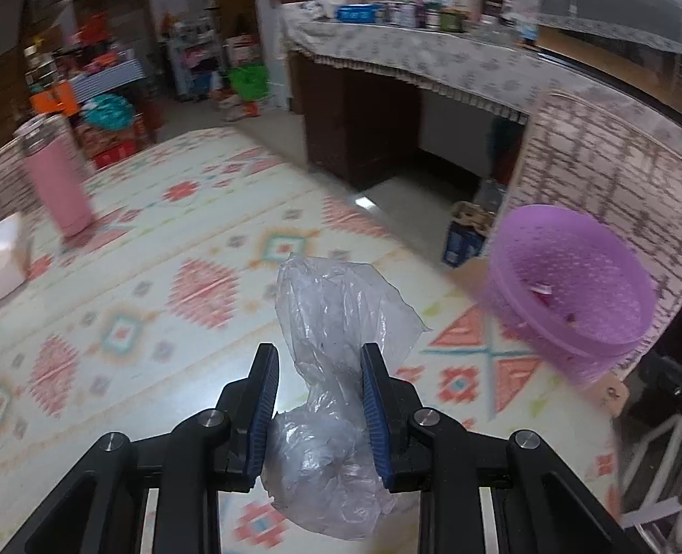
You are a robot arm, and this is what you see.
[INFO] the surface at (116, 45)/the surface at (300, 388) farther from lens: the surface at (116, 45)
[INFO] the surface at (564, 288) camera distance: 41 cm
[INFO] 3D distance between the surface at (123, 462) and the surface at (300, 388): 19 cm
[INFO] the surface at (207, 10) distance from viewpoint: 264 cm
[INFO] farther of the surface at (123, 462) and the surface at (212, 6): the surface at (212, 6)
